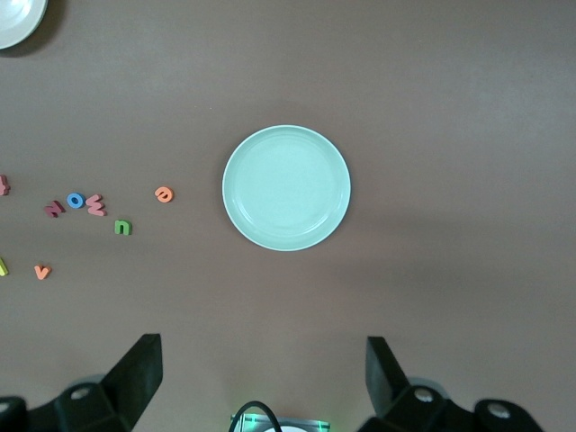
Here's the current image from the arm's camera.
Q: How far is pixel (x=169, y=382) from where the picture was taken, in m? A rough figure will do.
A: 0.66 metres
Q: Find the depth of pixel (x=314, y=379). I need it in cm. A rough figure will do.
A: 66 centimetres
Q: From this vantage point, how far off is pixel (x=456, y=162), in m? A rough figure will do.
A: 0.55 metres
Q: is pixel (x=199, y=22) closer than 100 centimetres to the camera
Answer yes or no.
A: Yes
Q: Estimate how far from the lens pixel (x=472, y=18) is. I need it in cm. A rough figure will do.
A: 50 centimetres
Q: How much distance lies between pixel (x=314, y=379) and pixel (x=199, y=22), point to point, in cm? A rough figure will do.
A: 64 centimetres
